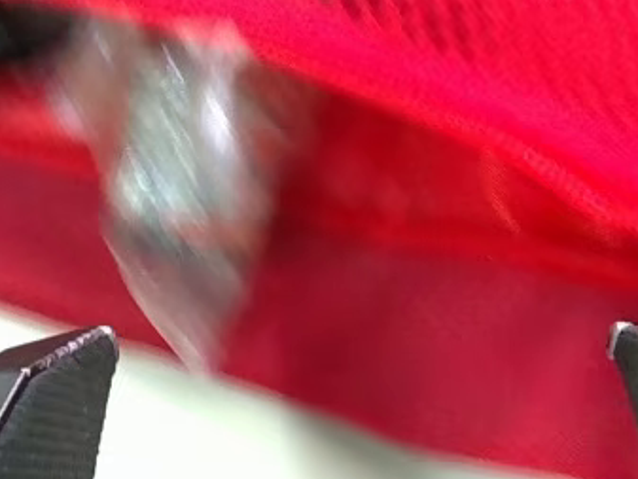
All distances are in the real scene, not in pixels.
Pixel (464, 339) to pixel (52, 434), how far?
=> 72 mm
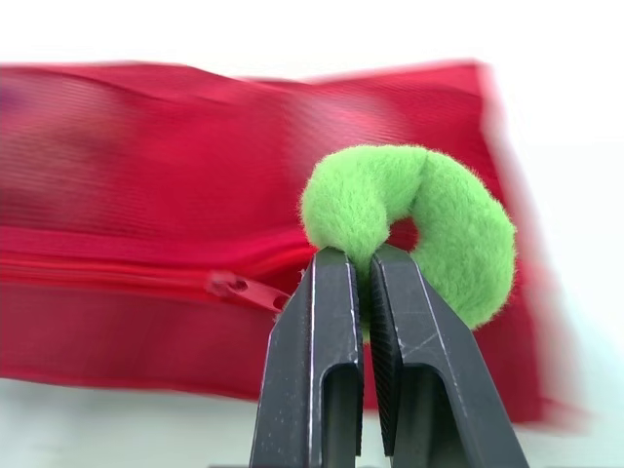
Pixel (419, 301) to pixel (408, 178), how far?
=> 44 mm
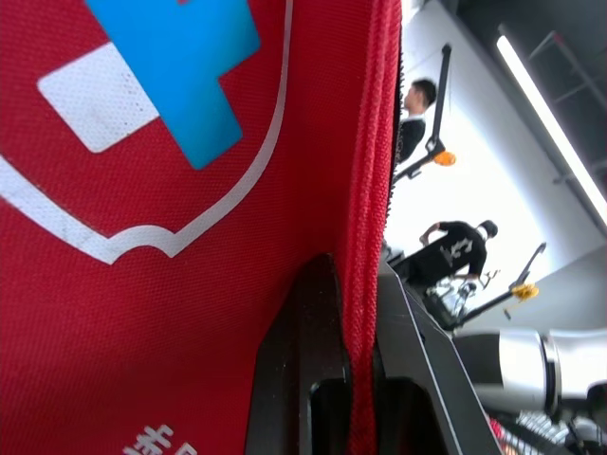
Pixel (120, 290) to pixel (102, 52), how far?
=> 51 mm
